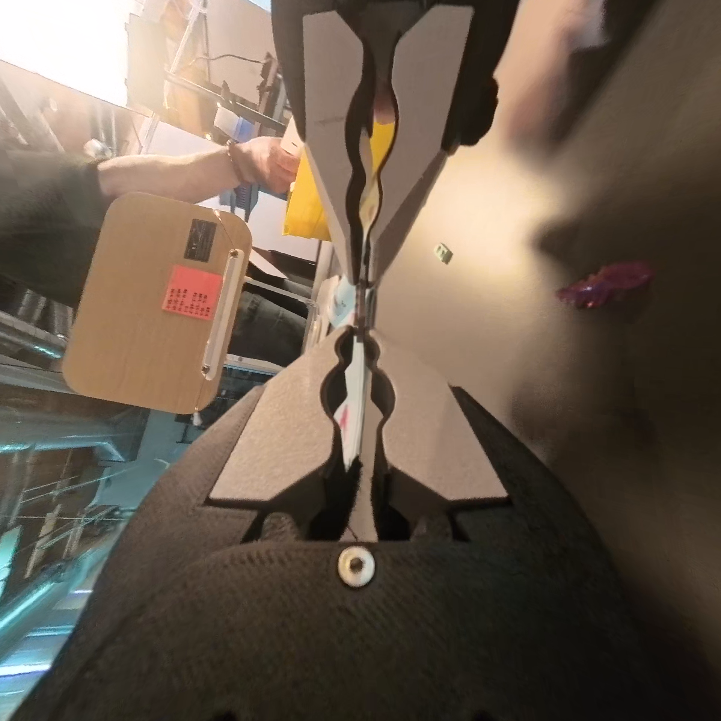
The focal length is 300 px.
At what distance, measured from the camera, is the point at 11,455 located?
3.172 m

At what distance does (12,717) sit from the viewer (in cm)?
4.8

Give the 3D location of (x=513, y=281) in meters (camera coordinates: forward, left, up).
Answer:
(0.144, -0.073, 0.038)

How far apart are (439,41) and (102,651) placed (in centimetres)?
17.9

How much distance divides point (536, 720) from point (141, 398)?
0.570 m

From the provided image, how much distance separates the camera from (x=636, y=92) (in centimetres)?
10.9

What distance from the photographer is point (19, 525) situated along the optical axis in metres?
3.302

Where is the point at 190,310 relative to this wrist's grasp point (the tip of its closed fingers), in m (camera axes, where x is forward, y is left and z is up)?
(0.340, 0.276, 0.066)

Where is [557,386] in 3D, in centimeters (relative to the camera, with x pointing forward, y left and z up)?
(11.3, -7.4, -1.0)

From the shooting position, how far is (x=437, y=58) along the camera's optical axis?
108 mm

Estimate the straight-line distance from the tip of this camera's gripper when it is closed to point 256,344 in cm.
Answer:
76.6

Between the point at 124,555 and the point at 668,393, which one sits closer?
the point at 124,555

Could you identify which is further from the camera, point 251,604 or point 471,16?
point 471,16

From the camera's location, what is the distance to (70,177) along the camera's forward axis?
561 mm

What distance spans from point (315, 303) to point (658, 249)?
534mm

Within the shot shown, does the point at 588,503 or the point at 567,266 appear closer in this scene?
the point at 588,503

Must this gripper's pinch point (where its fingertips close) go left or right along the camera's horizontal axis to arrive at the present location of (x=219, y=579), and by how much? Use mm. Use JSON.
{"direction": "left", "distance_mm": 23}

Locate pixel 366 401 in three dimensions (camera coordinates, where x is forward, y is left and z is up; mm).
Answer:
(281, -5, -38)

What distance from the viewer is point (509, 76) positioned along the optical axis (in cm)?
18.3

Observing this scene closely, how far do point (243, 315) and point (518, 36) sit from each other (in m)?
0.769

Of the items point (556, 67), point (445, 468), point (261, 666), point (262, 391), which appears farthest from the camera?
point (556, 67)

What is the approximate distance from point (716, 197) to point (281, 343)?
0.846 metres

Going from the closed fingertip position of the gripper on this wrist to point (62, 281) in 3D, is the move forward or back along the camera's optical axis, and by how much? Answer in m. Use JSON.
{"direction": "forward", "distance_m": 0.561}

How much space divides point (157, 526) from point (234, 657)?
0.030 m

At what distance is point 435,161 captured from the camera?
12.0cm

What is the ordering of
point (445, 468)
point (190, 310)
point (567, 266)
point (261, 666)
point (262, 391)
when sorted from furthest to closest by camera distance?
point (190, 310), point (567, 266), point (262, 391), point (445, 468), point (261, 666)

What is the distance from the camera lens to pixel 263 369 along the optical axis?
918mm
